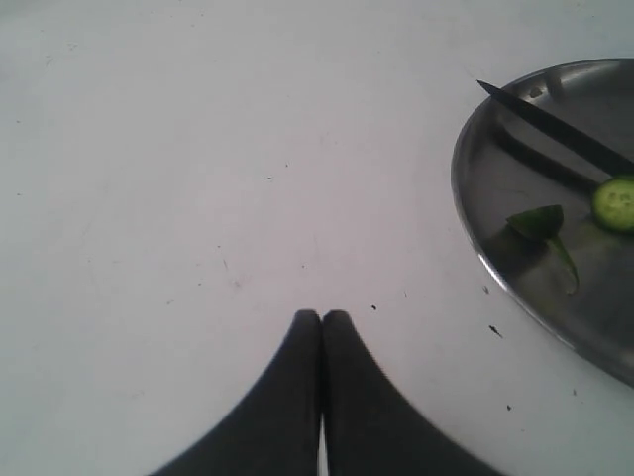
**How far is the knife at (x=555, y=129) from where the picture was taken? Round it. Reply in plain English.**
Measured from the camera, the knife at (x=555, y=129) is 31 cm away.

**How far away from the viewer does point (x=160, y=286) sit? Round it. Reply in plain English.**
The z-distance from the camera to point (x=160, y=286) is 25 cm.

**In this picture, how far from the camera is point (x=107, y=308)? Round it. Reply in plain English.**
The distance from the camera to point (x=107, y=308) is 25 cm.

